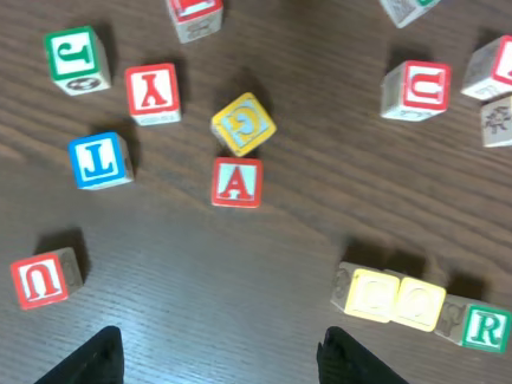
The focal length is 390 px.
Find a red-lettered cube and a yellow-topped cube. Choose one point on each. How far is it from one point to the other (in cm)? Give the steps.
Red-lettered cube: pixel (151, 80), depth ≈ 23.5 cm
Yellow-topped cube: pixel (244, 128), depth ≈ 23.8 cm
Gap in the image plane ≈ 6.4 cm
Depth gap = 23.8 - 23.5 = 0.3 cm
Distance = sqrt(gap in the image plane^2 + depth gap^2) = sqrt(6.4^2 + 0.3^2) = 6.4 cm
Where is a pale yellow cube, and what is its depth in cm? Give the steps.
Location: (420, 300)
Edges: (411, 327), (425, 283)
Size in the image = sqrt((425 - 411)^2 + (327 - 283)^2) = 46 px
Real size ≈ 3.0 cm
Depth = focal length * real size / size in the image = 390 * 3.0 / 46 = 25.4 cm
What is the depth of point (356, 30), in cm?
26.9
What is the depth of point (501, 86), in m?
0.25
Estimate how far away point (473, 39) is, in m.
0.27
